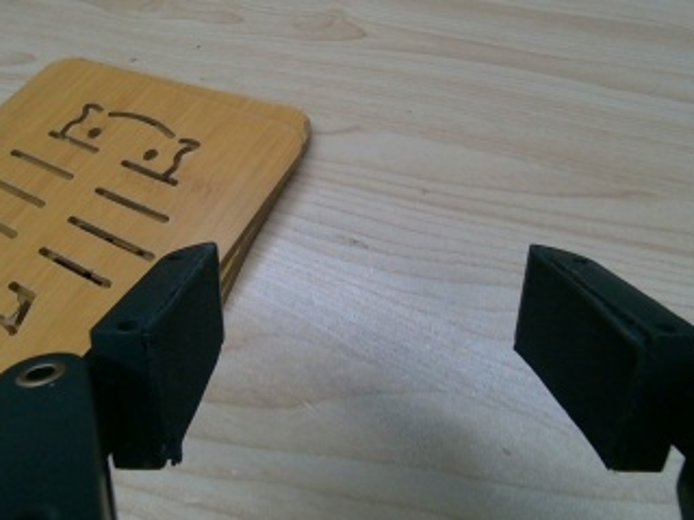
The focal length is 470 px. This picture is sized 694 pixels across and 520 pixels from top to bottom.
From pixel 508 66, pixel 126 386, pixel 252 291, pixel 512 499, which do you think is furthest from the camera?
pixel 508 66

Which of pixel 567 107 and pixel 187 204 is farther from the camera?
pixel 567 107

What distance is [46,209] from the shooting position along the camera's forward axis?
0.179 metres

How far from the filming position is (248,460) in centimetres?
13.7

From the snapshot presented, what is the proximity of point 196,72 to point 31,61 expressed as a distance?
3.72 inches

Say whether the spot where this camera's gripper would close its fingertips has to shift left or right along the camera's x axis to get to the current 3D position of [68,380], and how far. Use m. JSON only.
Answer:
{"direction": "left", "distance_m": 0.042}

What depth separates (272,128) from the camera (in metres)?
0.191

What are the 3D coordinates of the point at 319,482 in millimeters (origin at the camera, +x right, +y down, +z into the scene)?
(-8, 63, 133)

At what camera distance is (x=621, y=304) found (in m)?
0.074

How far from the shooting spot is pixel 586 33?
222mm

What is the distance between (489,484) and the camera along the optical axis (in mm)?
130

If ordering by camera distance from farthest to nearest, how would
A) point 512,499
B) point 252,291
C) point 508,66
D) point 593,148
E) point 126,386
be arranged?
point 508,66 > point 593,148 > point 252,291 > point 512,499 > point 126,386

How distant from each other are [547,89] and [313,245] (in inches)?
4.89

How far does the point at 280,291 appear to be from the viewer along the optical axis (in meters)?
0.164

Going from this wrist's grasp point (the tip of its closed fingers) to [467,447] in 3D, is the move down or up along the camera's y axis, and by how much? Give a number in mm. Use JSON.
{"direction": "down", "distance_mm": 47}

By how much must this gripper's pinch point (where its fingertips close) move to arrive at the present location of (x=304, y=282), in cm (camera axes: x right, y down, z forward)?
(-2.0, 0.2, 5.2)

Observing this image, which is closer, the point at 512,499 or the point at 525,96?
the point at 512,499

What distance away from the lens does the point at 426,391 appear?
144 millimetres

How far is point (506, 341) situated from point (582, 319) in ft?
0.244

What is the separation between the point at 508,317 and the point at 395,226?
0.051m

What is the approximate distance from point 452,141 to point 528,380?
0.099 meters

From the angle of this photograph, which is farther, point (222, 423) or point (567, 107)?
point (567, 107)

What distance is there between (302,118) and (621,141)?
0.417 feet

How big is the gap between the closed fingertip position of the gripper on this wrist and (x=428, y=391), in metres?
0.050

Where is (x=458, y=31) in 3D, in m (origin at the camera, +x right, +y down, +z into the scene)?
(0.054, -0.111, 0.229)

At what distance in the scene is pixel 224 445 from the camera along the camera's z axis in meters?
0.139

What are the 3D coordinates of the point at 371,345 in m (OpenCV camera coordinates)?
(0.008, 0.028, 0.152)
